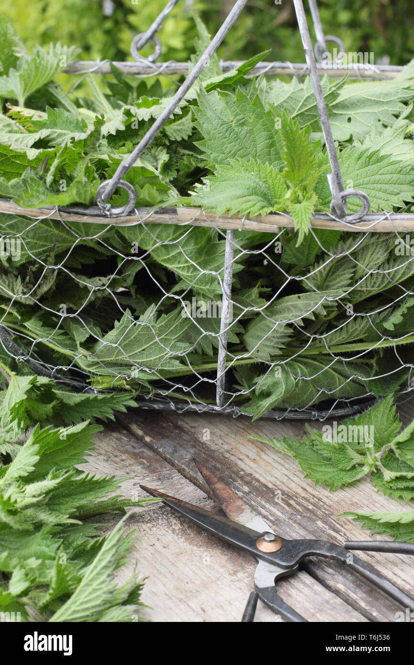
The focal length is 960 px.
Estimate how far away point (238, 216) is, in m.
0.643
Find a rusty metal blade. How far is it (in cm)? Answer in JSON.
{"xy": [215, 523], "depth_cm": 64.4}
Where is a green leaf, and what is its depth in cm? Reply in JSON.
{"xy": [95, 584], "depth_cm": 57.2}
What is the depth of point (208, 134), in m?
0.686
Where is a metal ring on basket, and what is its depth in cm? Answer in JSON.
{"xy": [121, 208], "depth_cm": 64.7}
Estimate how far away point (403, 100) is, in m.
0.830
